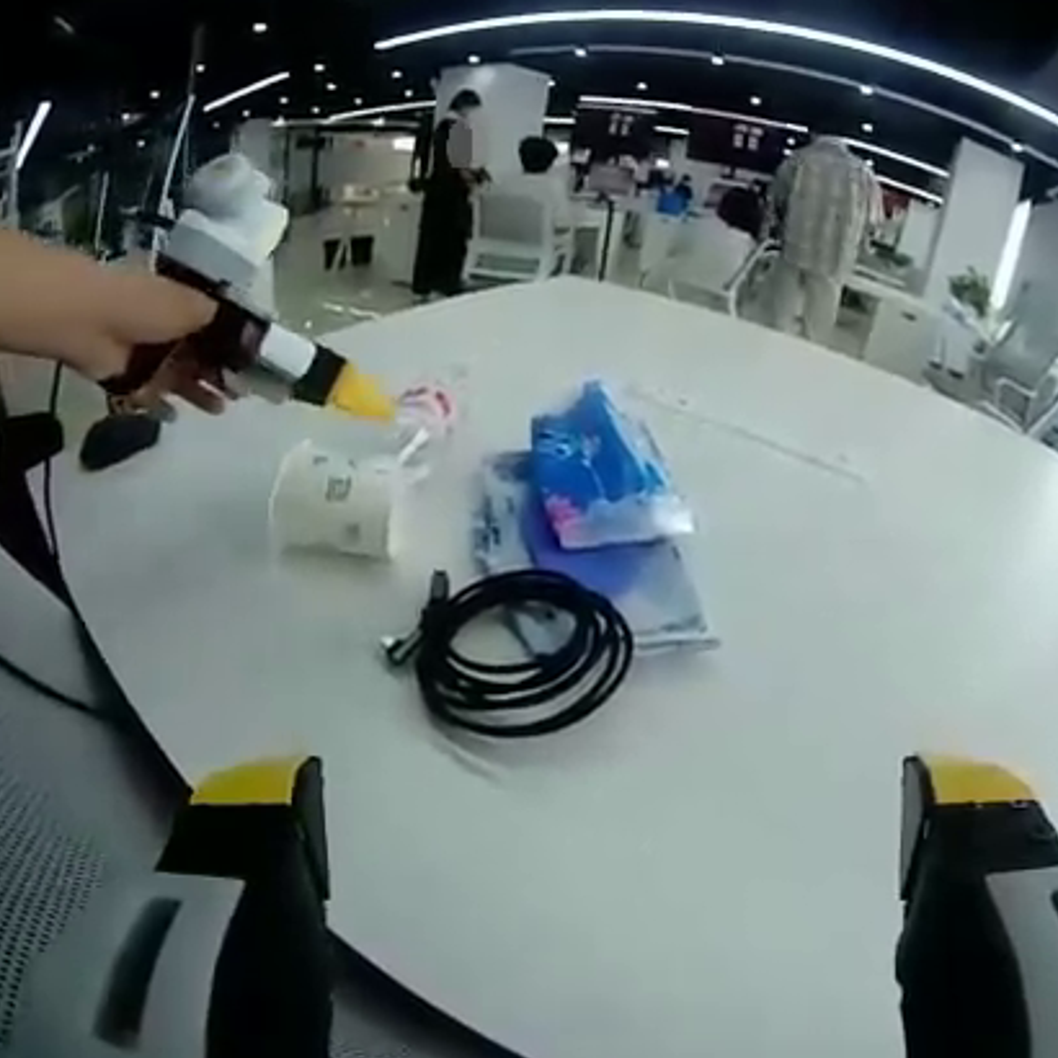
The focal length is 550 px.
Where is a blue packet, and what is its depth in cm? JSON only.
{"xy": [597, 473], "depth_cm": 37.6}
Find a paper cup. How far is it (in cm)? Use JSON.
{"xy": [334, 501], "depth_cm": 29.9}
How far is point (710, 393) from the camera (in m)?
0.67
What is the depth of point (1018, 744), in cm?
26.8
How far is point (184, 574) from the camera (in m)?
0.28
